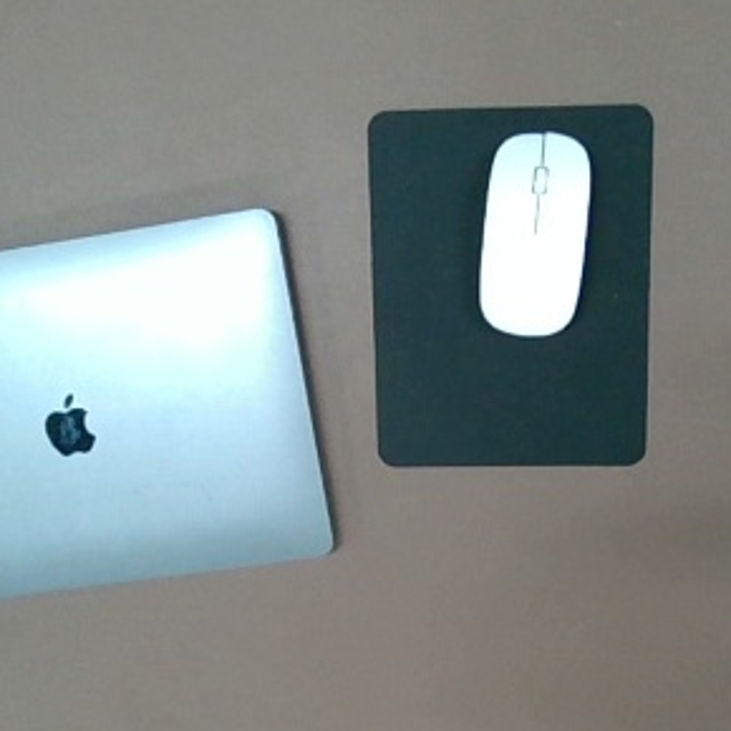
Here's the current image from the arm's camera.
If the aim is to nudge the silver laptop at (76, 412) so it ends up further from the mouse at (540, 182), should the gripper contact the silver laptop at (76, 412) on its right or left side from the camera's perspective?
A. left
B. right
B
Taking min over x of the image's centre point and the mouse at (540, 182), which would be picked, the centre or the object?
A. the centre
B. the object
A
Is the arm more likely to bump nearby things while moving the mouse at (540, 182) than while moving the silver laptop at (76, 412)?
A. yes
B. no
B
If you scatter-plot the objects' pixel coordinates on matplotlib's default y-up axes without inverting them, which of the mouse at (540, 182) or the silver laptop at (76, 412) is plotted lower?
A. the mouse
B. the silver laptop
A
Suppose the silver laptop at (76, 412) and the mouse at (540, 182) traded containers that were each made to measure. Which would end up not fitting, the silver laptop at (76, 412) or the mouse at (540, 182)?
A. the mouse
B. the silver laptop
B
